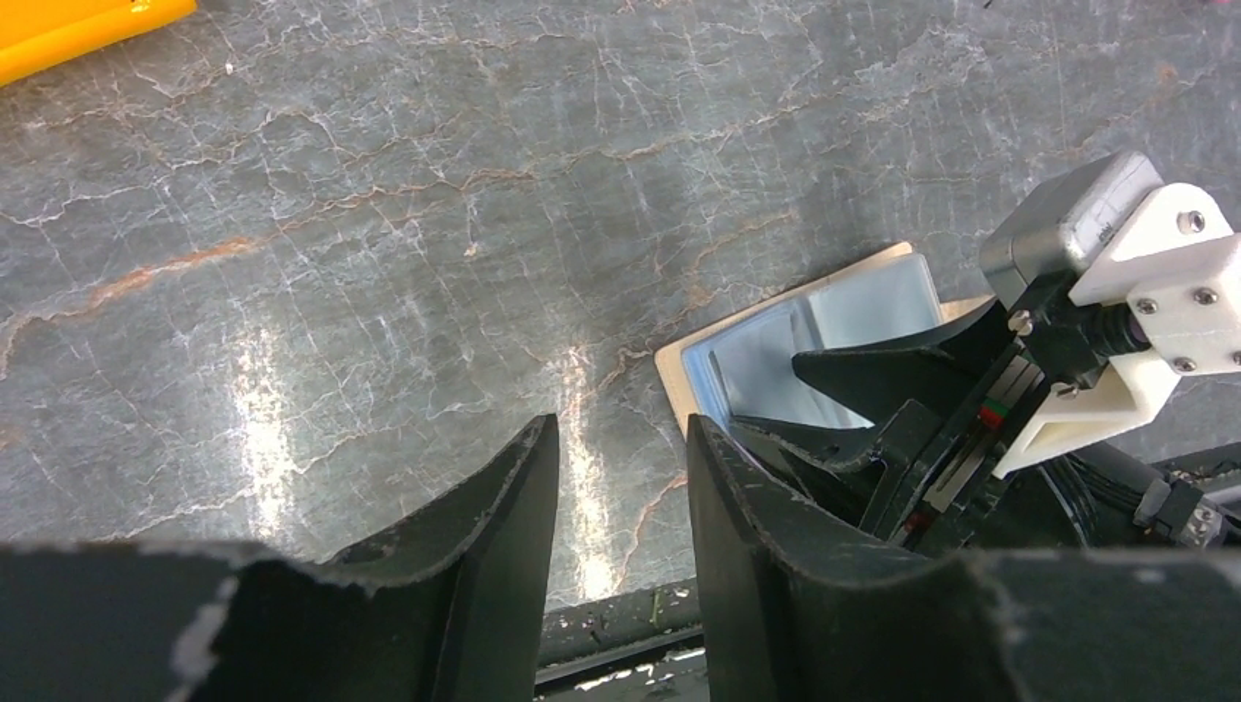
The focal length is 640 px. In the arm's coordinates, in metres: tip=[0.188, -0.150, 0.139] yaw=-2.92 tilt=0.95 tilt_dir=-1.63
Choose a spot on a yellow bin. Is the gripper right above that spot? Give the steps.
Yellow bin: pixel (37, 43)
Where the gripper would land: (515, 400)
Error right in the image ~ -0.147 m
Error up in the image ~ 0.109 m
Image right, in the arm's axes = (cos(yaw), sin(yaw)) = (cos(-2.92), sin(-2.92)) = (-0.976, -0.220)
Image up, in the arm's axes = (-sin(yaw), cos(yaw)) = (0.220, -0.976)
Move = error right * image right + error up * image up = -0.147 * (-0.976, -0.220) + 0.109 * (0.220, -0.976) = (0.167, -0.074) m
New position = tip + move = (0.188, -0.150) + (0.167, -0.074) = (0.355, -0.224) m
Distance to move = sqrt(0.167**2 + (-0.074)**2) = 0.183 m
Lined up (within 0.02 m)? 0.183 >= 0.02, so no
